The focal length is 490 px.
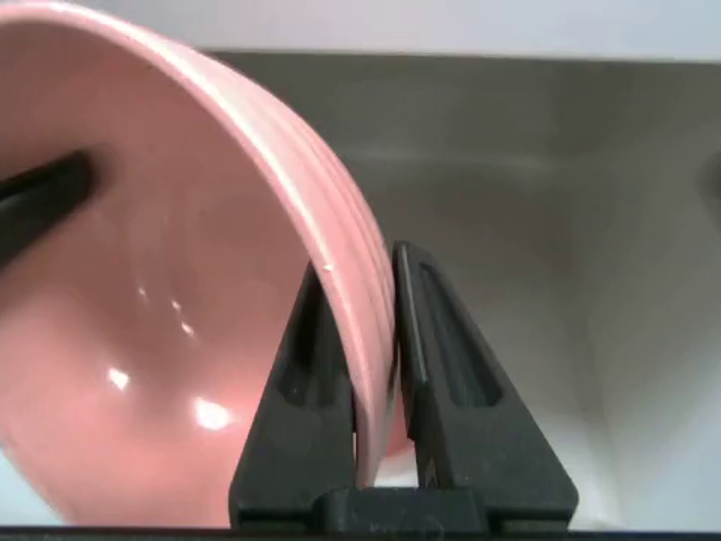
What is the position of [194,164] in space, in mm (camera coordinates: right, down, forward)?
(-53, -34, 154)

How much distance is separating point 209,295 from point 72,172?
6.0cm

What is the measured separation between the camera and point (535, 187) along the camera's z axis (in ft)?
2.237

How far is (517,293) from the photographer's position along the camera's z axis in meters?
0.521

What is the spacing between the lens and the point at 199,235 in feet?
0.556

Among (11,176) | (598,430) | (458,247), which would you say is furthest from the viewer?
(458,247)

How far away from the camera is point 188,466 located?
0.159 metres

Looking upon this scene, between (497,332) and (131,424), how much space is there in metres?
0.376

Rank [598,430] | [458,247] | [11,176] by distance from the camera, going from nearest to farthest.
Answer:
[11,176] → [598,430] → [458,247]

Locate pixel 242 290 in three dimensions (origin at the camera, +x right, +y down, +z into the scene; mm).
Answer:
(-41, 7, 168)

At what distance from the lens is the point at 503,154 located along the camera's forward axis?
69.9cm

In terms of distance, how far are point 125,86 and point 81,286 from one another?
0.076 meters

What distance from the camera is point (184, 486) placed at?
0.508ft

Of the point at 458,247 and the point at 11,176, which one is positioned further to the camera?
the point at 458,247

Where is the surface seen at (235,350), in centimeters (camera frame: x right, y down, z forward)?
(-4.4, 2.8, 17.1)

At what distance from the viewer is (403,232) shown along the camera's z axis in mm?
604

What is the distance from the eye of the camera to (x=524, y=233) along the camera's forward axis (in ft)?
1.993

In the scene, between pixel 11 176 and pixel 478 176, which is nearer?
pixel 11 176

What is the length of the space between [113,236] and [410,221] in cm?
48.5

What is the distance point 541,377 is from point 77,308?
379 mm

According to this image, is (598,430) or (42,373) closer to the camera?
(42,373)

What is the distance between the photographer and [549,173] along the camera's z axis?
27.19 inches
